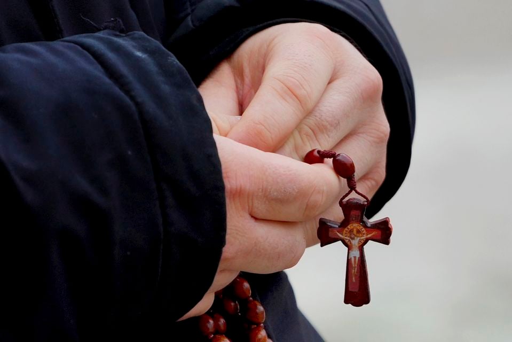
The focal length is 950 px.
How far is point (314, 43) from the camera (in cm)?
34.9
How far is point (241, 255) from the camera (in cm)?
30.5
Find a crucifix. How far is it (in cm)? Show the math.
Pixel: (351, 228)
Edge pixels: (334, 152), (366, 303)
Apparent size = sqrt((366 - 334)^2 + (303 - 152)^2) = 154 px
Physical size ≈ 5.4 cm
Depth = focal length * physical size / apparent size = 950 * 5.4 / 154 = 33.3 cm
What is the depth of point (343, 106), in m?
0.34
